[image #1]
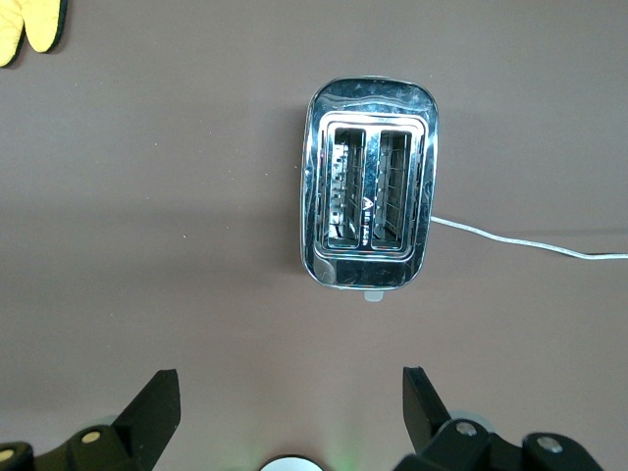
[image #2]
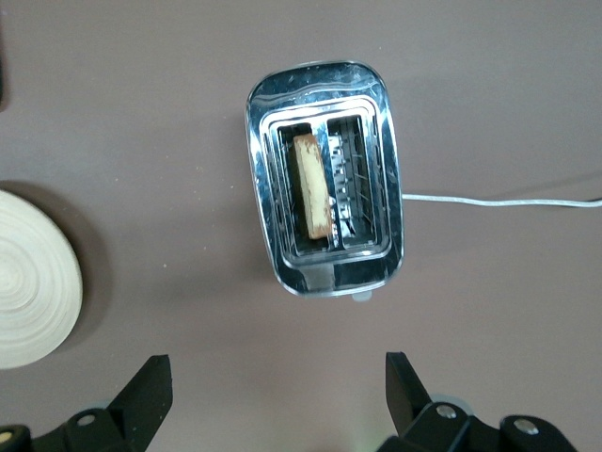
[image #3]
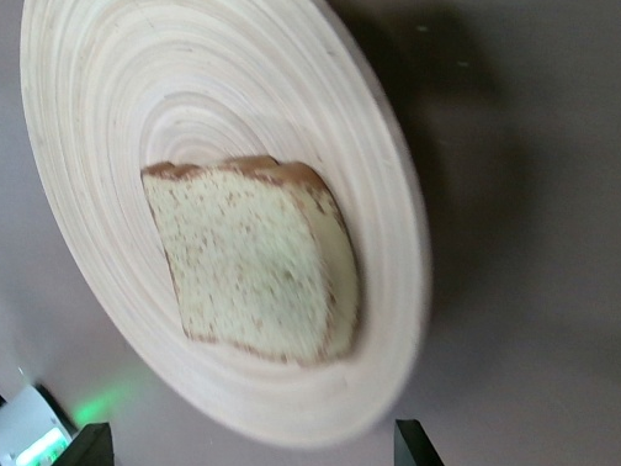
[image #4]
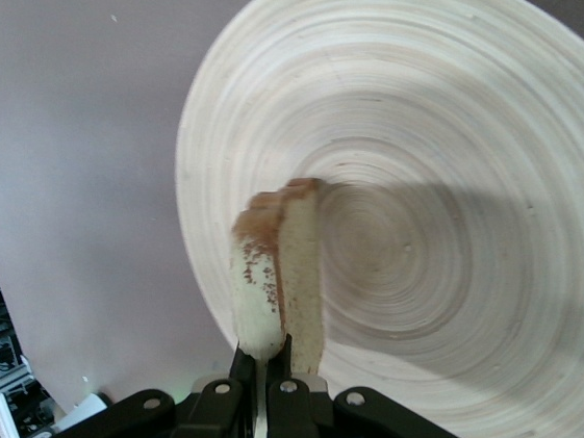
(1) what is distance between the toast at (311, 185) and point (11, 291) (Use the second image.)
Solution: About 55.5 cm apart.
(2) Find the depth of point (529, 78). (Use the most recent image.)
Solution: 15.5 cm, roughly.
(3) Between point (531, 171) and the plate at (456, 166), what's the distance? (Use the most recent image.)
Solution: Approximately 3.4 cm.
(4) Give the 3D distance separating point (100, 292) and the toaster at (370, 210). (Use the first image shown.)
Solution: I get 49.2 cm.
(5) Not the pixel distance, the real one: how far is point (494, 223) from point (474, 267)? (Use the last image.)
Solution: About 3.2 cm, straight-line.
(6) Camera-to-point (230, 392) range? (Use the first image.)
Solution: Looks like 68.3 cm.
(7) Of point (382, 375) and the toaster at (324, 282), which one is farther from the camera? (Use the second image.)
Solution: Probably point (382, 375).
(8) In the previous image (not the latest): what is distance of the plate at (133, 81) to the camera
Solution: Maybe 27.4 cm.
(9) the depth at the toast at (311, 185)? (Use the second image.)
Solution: 36.8 cm from the camera.
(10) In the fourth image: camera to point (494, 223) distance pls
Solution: Roughly 19.4 cm.
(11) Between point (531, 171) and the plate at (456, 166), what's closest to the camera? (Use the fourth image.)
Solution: Point (531, 171) is in front.
